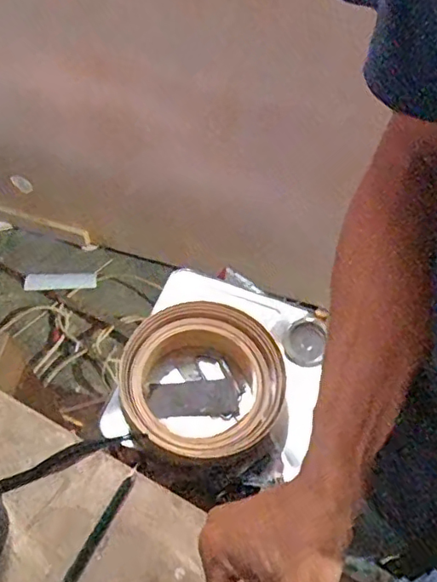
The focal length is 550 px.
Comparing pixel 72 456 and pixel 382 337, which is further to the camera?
pixel 72 456

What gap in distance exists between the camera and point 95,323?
141.4 cm

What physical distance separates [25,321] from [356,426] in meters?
1.199

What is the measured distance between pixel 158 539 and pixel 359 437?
0.579 feet

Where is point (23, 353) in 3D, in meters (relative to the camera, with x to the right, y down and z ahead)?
(-0.493, 0.157, 1.381)

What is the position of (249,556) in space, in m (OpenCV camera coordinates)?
(0.018, 0.162, 0.351)

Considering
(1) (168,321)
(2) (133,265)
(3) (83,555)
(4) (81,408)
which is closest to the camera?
(3) (83,555)

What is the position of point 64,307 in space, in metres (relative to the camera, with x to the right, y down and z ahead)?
(-0.409, 0.043, 1.444)

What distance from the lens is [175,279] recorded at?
70.6 centimetres

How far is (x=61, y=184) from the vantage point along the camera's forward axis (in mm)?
1360

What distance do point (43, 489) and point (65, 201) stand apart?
110.1 centimetres

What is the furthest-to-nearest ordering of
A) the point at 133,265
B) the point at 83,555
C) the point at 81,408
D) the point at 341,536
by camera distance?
1. the point at 133,265
2. the point at 81,408
3. the point at 83,555
4. the point at 341,536

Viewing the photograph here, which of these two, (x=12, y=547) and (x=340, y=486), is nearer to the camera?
(x=340, y=486)

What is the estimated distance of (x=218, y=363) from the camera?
0.661 meters

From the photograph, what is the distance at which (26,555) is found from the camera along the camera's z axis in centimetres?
42.0

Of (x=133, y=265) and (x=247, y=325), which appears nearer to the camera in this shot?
(x=247, y=325)

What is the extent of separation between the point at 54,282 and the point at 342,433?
1251 mm

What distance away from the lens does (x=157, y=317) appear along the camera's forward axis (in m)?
0.634

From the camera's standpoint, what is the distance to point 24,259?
4.922 ft

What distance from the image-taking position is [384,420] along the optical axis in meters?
0.376

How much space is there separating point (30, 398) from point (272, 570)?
1.079 m

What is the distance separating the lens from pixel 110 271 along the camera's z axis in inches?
59.65

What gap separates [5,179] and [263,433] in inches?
43.45
